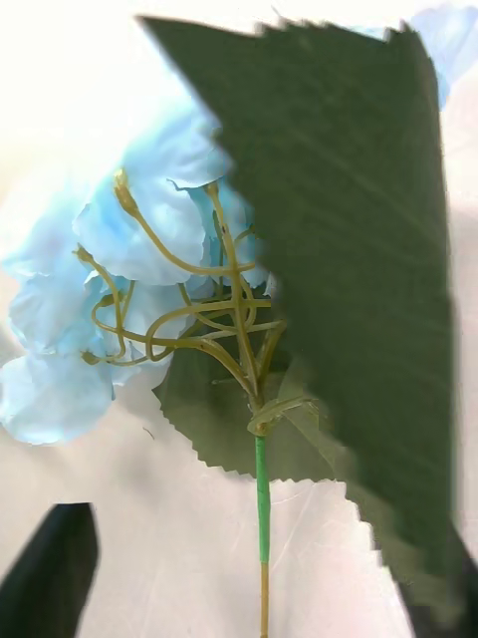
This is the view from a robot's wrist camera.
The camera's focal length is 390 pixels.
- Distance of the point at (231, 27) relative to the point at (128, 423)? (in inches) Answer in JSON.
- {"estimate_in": 7.6}
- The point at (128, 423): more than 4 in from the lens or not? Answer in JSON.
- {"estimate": true}
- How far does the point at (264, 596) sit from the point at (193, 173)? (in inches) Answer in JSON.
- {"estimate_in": 6.0}
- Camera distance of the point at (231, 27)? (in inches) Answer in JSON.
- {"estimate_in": 7.2}
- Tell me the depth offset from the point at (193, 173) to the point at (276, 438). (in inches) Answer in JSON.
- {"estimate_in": 2.1}
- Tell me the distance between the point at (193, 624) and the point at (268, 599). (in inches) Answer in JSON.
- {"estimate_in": 1.5}
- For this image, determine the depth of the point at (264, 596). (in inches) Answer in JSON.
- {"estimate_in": 5.8}
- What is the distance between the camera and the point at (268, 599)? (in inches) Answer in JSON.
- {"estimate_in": 5.8}
